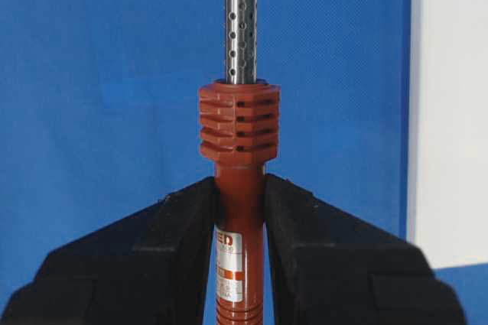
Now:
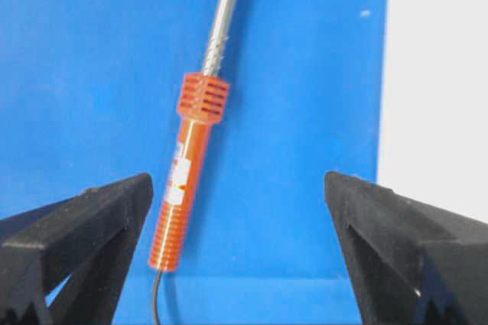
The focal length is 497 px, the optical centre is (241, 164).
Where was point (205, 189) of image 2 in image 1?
out of view
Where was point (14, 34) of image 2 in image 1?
out of view
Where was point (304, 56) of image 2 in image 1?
out of view
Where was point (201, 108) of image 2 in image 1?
moved
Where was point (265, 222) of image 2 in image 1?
out of view
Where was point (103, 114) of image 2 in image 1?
out of view
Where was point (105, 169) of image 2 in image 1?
out of view
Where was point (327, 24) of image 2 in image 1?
out of view
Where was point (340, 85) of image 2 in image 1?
out of view
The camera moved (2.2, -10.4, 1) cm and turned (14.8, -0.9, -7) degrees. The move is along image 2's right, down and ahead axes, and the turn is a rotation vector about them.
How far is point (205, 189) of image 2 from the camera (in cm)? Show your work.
Same point in image 1: out of view, so can't triangulate
Depth ≈ 28.5 cm
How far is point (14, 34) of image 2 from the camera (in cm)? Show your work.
Same point in image 1: out of view, so can't triangulate
Depth ≈ 27.0 cm
